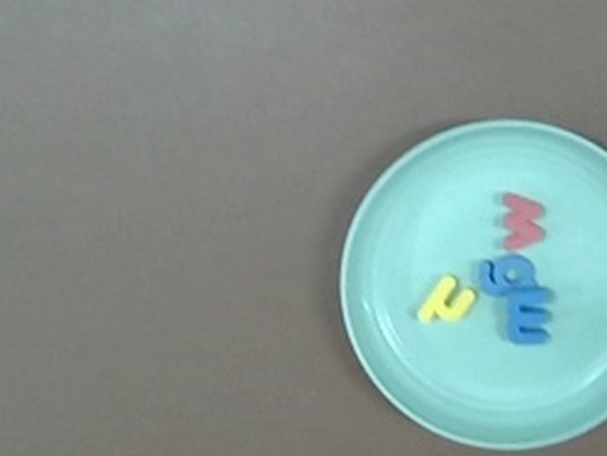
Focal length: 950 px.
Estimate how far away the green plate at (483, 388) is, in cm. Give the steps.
Real size ≈ 19.9 cm
Edges: (509, 120), (509, 447)
Size in the image = 447 - 120 = 327 px
Distance = focal length × real size / size in the image = 950 × 19.9 / 327 = 57.8 cm
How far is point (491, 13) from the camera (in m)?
0.577
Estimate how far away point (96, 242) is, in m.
0.599
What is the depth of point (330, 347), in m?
0.600
